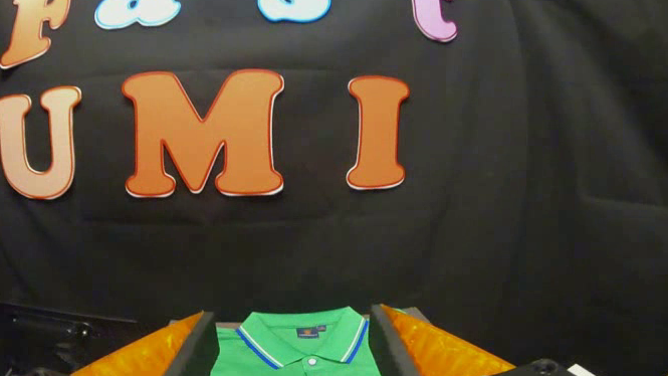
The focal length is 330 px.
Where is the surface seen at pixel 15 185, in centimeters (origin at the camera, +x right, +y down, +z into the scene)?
(-83.5, -0.3, 56.3)

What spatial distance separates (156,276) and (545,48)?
4.887 ft

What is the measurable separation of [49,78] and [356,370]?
3.137 feet

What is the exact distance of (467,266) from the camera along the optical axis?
994 mm

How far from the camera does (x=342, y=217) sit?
2.761ft

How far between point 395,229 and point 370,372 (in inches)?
23.41

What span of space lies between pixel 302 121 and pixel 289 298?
52.6 centimetres

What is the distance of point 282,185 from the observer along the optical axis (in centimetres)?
78.0

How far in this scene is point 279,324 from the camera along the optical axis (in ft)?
1.439

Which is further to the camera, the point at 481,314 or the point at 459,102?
the point at 481,314

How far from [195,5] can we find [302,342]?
0.856m

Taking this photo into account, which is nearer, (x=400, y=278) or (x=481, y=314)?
(x=400, y=278)

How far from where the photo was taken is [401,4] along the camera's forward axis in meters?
0.810

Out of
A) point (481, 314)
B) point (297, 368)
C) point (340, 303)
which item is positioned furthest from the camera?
point (481, 314)

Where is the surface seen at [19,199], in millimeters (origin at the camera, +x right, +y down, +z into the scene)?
(-833, 42, 578)

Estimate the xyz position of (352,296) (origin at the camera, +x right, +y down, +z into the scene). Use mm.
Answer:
(57, 349, 886)

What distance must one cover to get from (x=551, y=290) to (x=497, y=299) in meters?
0.223

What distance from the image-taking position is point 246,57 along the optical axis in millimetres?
701

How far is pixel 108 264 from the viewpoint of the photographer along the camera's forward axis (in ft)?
2.220

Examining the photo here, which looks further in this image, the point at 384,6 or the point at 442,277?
the point at 442,277

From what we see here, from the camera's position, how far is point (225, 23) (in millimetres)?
677

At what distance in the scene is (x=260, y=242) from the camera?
31.04 inches

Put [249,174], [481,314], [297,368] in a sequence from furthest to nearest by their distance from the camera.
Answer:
[481,314], [249,174], [297,368]
